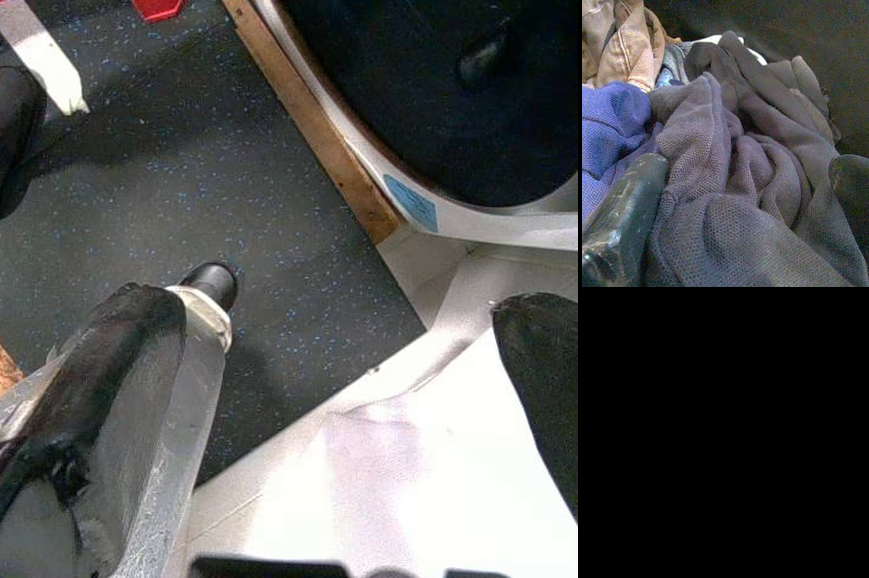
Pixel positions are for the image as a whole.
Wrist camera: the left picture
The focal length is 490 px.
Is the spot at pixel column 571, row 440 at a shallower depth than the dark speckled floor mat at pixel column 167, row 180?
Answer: Yes
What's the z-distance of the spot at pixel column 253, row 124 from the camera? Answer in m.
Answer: ~0.609 meters
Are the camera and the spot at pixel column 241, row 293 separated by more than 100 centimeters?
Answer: No
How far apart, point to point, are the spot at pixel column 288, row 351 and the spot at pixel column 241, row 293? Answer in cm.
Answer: ~10.2 centimeters
